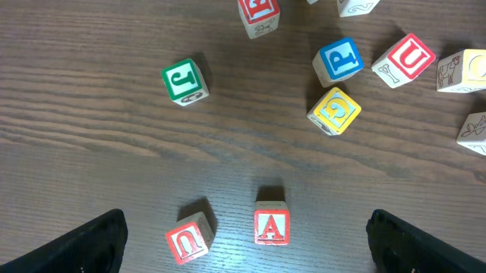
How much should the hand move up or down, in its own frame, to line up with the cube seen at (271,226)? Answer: Move 8.7 cm down.
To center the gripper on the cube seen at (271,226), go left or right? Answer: Pretty sure it's right.
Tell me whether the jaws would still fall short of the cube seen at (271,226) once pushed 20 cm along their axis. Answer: No
